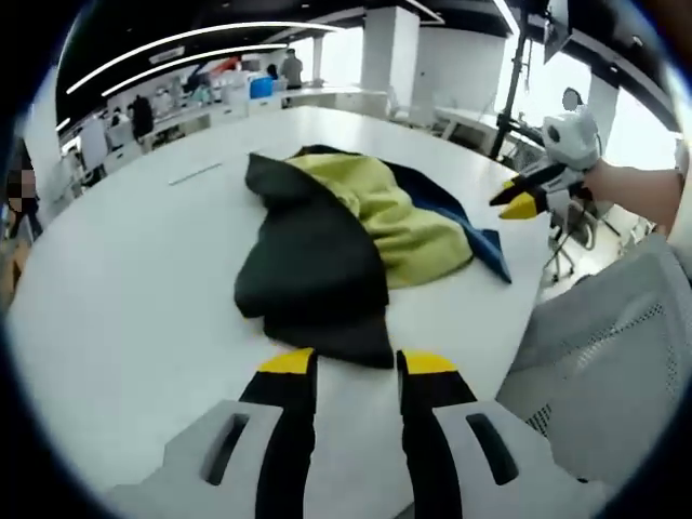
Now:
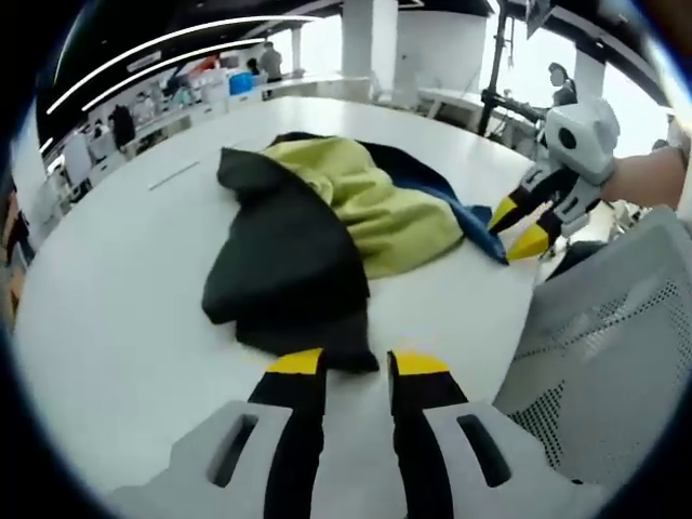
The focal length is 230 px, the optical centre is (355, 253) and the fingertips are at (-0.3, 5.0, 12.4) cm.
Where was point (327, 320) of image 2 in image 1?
[350, 322]
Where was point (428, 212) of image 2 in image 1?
[442, 232]
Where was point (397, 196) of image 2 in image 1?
[415, 215]
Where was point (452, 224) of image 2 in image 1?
[463, 244]
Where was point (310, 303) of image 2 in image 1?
[337, 305]
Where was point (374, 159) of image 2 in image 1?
[396, 179]
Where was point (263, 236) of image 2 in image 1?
[295, 242]
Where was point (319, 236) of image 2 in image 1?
[346, 247]
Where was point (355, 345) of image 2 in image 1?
[373, 345]
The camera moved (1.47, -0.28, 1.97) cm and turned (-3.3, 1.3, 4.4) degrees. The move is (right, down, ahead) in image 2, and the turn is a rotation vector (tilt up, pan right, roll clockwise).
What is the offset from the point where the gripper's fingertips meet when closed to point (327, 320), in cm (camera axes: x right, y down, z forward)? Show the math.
Match in image 1: (350, 322)
Lens distortion: small
Without the rotation = (350, 322) rotated by (3.3, -1.3, -4.4) degrees = (350, 308)
Parallax in x = 350 − 327 = 23 px
Pixels from centre = 350 − 355 = -5 px
Depth = (focal length × move right − pixels from centre × move ahead) / parallax = (230 × 1.47 − (-5) × 1.97) / 23 = (338.1 − (-9.85)) / 23 = 347.95 / 23 = 15.1 cm
Right of the camera ≈ -1.9 cm
Down from the camera ≈ 4.6 cm
From the fingertips = (right, down, depth) − fingertips = (-1.9, 4.6, 15.1) − (-0.3, 5.0, 12.4) = (-1.6, -0.4, 2.7) cm
If I closed now, would that point be between the fingertips? no
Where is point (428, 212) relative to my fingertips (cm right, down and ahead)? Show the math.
Match in image 1: (442, 232)
Lens distortion: small
Without the rotation = (442, 232) rotated by (3.3, -1.3, -4.4) degrees = (434, 212)
Parallax in x = 434 − 428 = 6 px, too small to triangulate
Depth ≈ 19.2 cm
Right of the camera ≈ 6.4 cm
Down from the camera ≈ -3.6 cm
From the fingertips = (right, down, depth) − fingertips = (6.4, -3.6, 19.2) − (-0.3, 5.0, 12.4) = (6.7, -8.6, 6.8) cm
If I closed now, would that point be between the fingertips? no
